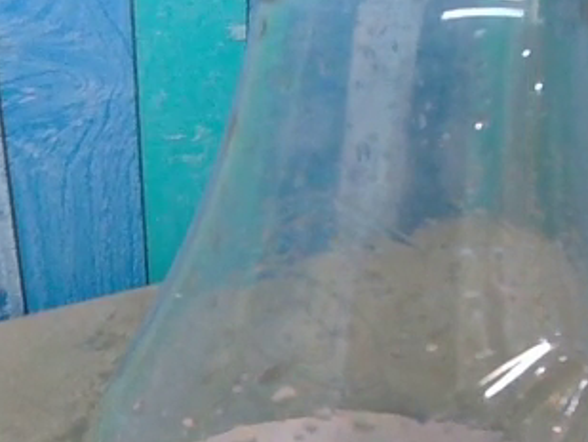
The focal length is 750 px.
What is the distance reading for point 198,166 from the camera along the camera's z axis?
1.946 feet

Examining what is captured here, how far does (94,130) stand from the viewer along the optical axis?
53.3 centimetres

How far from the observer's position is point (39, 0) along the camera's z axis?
0.49 m

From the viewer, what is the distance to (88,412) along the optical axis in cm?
40.4

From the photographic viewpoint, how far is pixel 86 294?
55.8 cm

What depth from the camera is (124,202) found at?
0.56 metres

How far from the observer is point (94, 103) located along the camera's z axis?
529 mm

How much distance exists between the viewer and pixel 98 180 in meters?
0.54

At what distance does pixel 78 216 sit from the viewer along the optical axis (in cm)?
54.0
